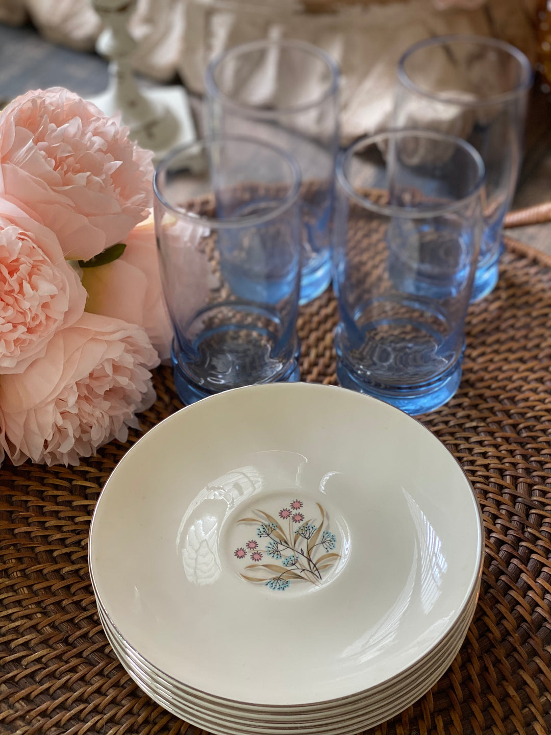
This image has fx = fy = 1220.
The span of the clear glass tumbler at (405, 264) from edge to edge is seven centimetres.
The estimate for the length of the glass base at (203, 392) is six centimetres.
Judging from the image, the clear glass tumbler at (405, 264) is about fourteen centimetres long.
